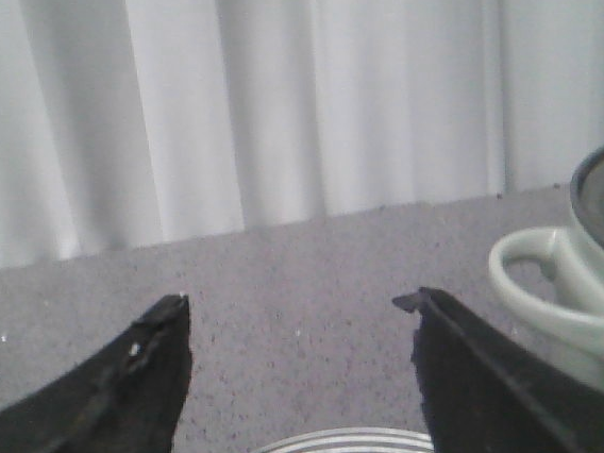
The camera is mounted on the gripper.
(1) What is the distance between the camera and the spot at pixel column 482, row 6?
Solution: About 0.512 metres.
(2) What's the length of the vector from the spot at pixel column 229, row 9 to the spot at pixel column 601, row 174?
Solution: About 0.384 metres.
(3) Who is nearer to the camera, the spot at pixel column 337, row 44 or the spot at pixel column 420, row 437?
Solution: The spot at pixel column 420, row 437.
